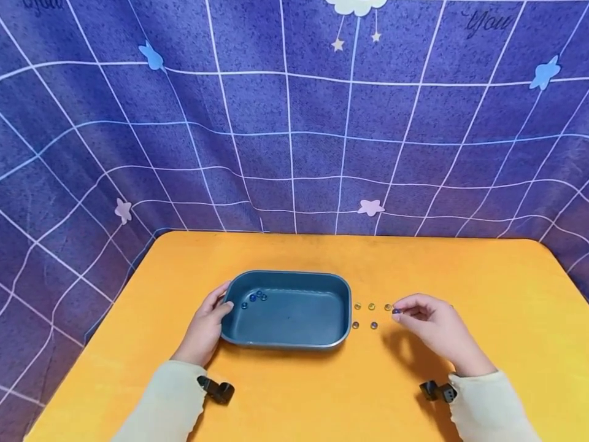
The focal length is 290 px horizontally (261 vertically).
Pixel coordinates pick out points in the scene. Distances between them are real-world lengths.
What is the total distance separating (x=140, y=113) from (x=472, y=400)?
723mm

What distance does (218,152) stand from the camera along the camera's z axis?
1.964 ft

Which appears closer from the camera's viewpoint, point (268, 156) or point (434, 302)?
point (434, 302)

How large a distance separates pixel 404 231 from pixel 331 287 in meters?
0.26

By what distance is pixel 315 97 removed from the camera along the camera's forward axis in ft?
1.58

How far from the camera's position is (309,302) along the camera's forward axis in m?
0.62

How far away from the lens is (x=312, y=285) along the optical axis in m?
0.63

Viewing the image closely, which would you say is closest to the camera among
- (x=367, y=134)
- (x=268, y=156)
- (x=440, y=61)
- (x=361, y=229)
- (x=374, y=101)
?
(x=440, y=61)

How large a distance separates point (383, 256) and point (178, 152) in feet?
1.72

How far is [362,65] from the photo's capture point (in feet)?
1.37

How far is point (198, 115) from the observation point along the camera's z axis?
53.0 centimetres

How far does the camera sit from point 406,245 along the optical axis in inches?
28.40

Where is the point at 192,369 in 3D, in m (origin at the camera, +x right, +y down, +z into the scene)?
(-0.156, 0.254, 0.465)

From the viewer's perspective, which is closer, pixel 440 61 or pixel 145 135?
pixel 440 61

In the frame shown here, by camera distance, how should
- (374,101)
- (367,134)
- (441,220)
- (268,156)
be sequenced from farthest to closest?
1. (441,220)
2. (268,156)
3. (367,134)
4. (374,101)

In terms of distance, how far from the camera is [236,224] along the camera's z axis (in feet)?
2.52

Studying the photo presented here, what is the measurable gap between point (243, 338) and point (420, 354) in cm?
33.1

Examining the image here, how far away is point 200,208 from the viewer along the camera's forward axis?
0.75 meters

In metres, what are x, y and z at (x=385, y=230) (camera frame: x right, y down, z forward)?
(0.235, 0.028, 0.738)

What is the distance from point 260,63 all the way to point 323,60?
10.2 centimetres

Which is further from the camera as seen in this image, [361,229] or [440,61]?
[361,229]

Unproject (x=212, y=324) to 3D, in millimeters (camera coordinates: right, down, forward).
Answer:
(-139, 196, 514)

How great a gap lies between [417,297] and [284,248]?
37.0 centimetres
